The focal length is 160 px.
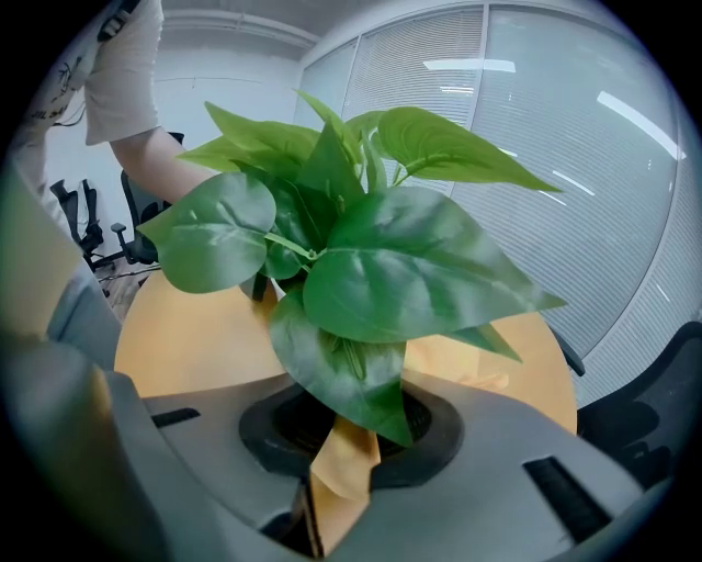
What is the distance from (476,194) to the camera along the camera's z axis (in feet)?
2.19

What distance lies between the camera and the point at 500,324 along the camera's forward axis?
10.98 inches

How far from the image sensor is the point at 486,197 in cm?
63.7
